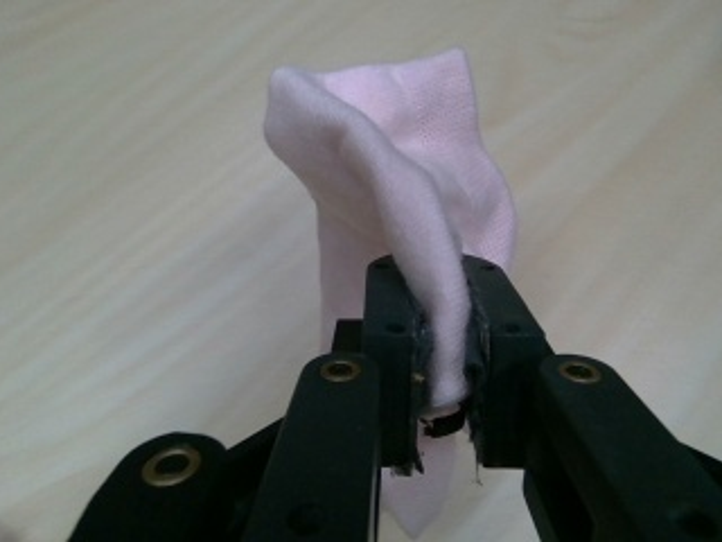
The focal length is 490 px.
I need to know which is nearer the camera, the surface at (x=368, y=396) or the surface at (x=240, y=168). The surface at (x=368, y=396), I think.
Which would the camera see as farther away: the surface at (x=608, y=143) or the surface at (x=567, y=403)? The surface at (x=608, y=143) is further away.
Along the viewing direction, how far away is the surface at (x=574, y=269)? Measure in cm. 19.7 cm, roughly.
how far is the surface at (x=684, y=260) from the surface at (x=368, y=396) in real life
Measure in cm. Roughly 19.4 cm in a straight line.
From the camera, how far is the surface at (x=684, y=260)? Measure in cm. 20.1 cm or so.
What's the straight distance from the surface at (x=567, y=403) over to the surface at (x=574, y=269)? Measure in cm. ~14.7 cm
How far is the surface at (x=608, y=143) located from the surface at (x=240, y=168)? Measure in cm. ~16.9 cm
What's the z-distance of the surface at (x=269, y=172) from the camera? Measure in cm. 20.9 cm, roughly.
